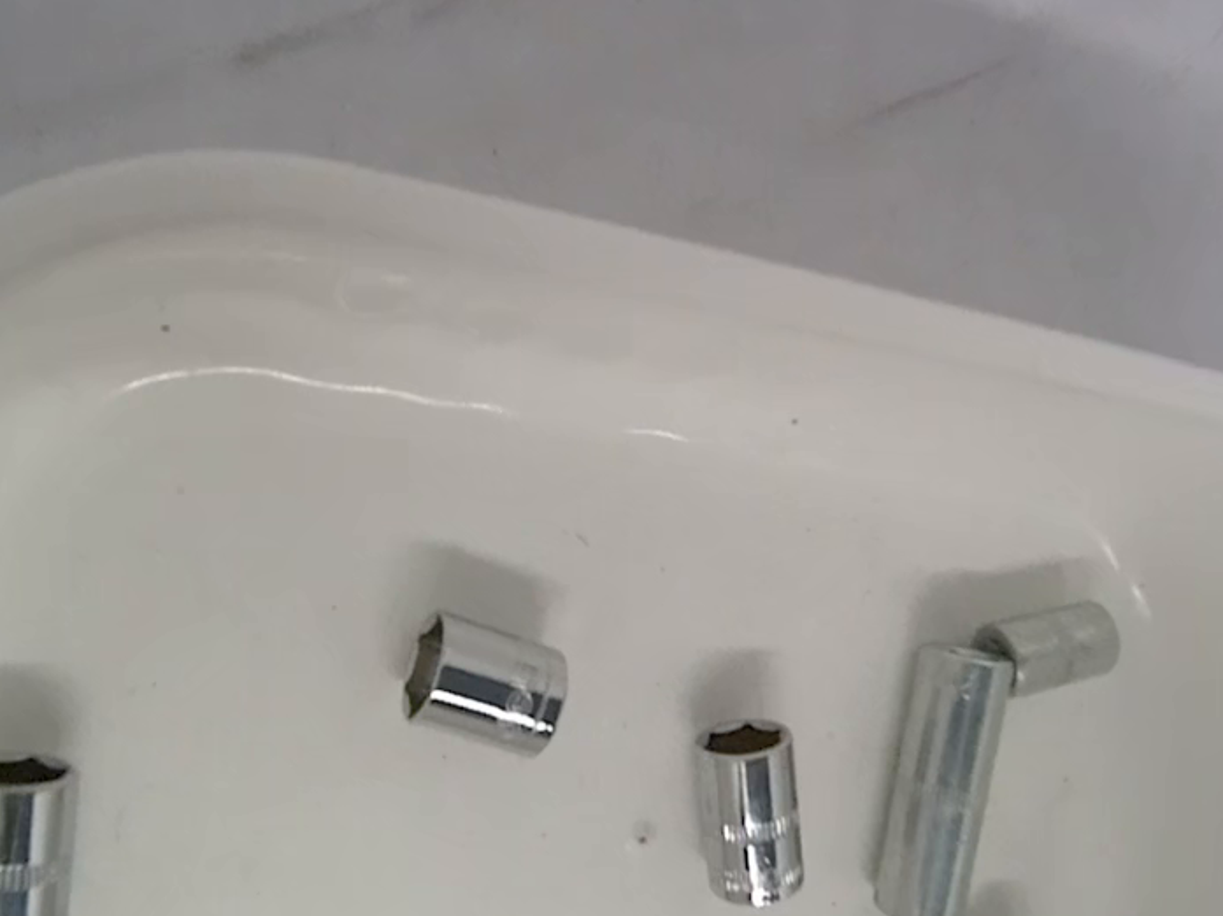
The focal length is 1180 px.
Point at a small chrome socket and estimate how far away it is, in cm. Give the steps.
Location: (479, 683)
Edge pixels: (413, 661), (562, 705)
Apparent size = sqrt((562 - 413)^2 + (705 - 661)^2) = 155 px
True size: about 2.5 cm
Distance = focal length * true size / apparent size = 1180 * 2.5 / 155 = 19.0 cm
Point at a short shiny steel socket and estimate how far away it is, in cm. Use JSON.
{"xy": [13, 799], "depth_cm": 15.3}
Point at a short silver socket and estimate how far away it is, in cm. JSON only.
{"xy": [1065, 646], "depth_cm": 21.8}
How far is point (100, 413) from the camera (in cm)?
16.1
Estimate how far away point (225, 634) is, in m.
0.171
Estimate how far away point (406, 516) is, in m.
0.178
